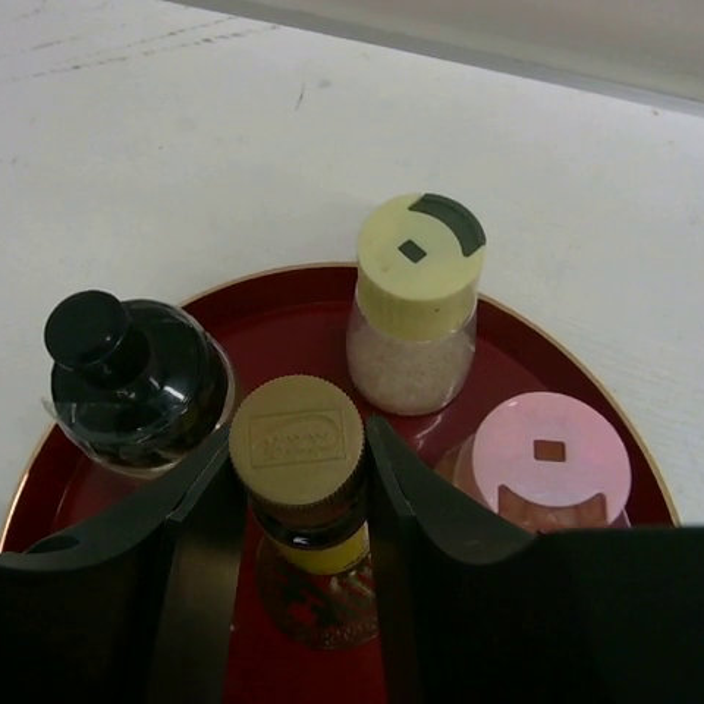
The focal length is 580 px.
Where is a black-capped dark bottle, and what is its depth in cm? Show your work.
Pixel: (129, 379)
Edges: (62, 430), (194, 319)
Size in pixels = sqrt((194 - 62)^2 + (430 - 319)^2) = 172 px
Real size ≈ 5.7 cm
Distance from the camera = focal length * real size / size in pixels = 580 * 5.7 / 172 = 19.2 cm
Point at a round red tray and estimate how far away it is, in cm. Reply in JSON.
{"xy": [587, 389], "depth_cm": 27.2}
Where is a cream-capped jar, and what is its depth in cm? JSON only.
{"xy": [417, 301], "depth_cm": 20.0}
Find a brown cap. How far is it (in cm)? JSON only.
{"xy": [297, 434], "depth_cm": 12.4}
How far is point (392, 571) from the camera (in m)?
0.09
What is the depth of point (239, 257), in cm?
34.5
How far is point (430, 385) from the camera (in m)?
0.26
